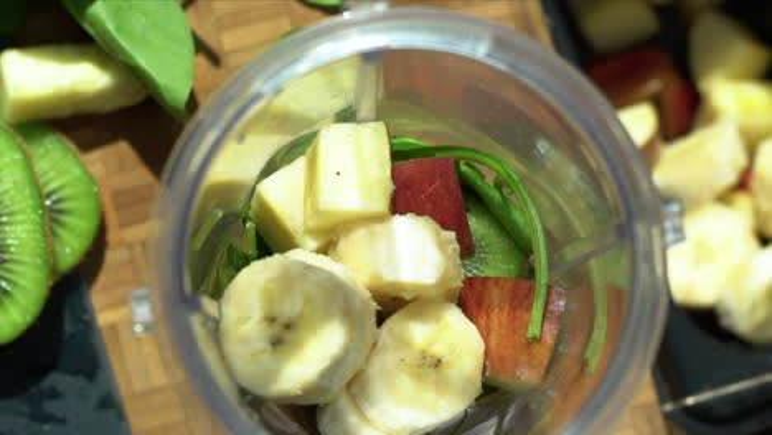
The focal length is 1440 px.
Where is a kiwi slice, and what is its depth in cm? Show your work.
Pixel: (63, 193)
Opposite edges: (43, 124), (80, 261)
Size in the image = √((80 − 43)² + (261 − 124)²) = 142 px
Actual size ≈ 3.6 cm
Distance = focal length × actual size ÷ size in the image = 1440 × 3.6 ÷ 142 = 36.5 cm
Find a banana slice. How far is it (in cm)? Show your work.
Pixel: (294, 330)
Opposite edges: (221, 305), (367, 355)
Size in the image = √((367 − 221)² + (355 − 305)²) = 154 px
Actual size ≈ 3.2 cm
Distance = focal length × actual size ÷ size in the image = 1440 × 3.2 ÷ 154 = 29.9 cm
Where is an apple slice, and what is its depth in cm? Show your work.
Pixel: (649, 86)
Opposite edges: (601, 60), (695, 111)
Size in the image = √((695 − 601)² + (111 − 60)²) = 107 px
Actual size ≈ 3.5 cm
Distance = focal length × actual size ÷ size in the image = 1440 × 3.5 ÷ 107 = 47.1 cm
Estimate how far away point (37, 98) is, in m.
0.362
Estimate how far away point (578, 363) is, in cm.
31.9
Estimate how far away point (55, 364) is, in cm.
36.5
